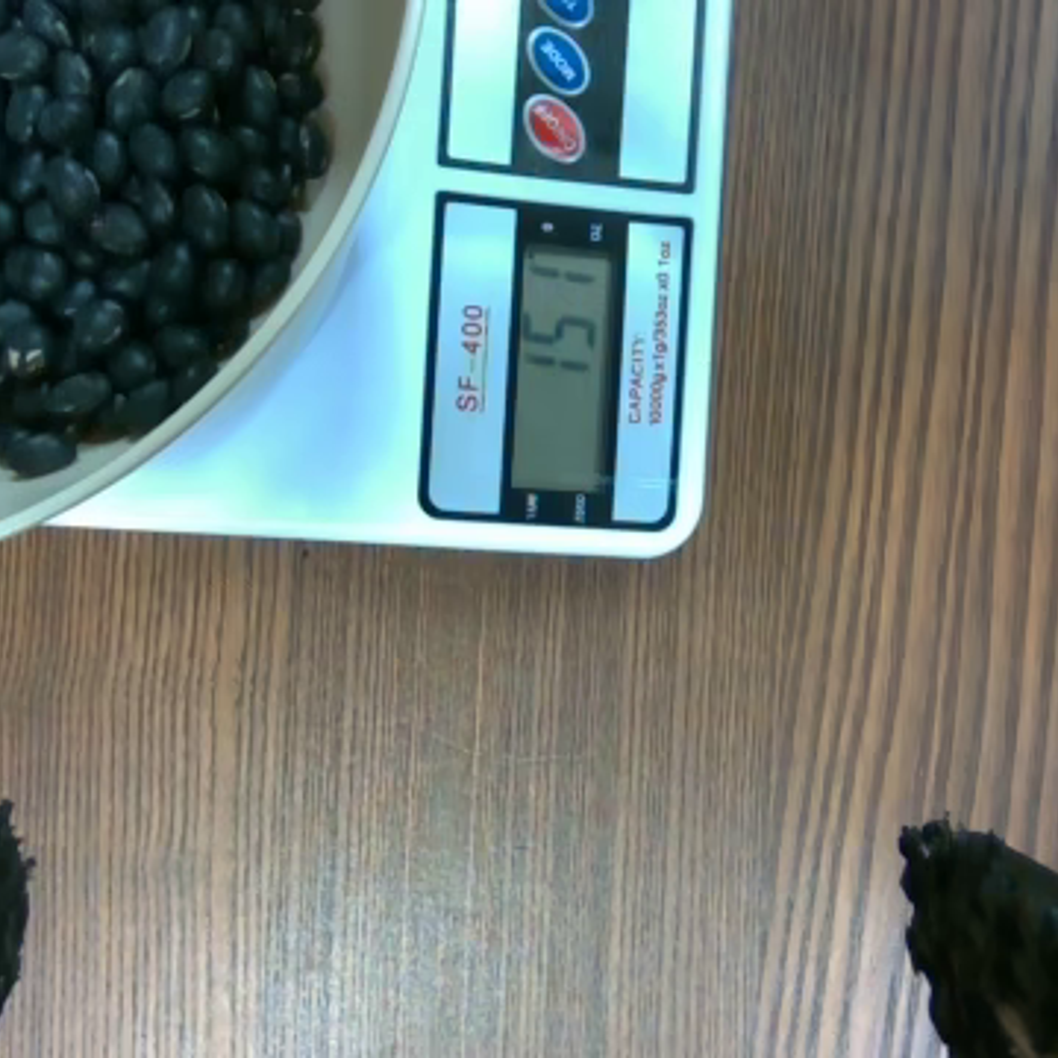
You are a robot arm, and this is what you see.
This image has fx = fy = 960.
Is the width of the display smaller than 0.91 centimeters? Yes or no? No
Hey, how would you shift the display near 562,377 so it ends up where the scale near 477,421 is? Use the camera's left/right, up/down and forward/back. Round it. Left 2 centimeters, down 1 centimeter, back 0 centimeters
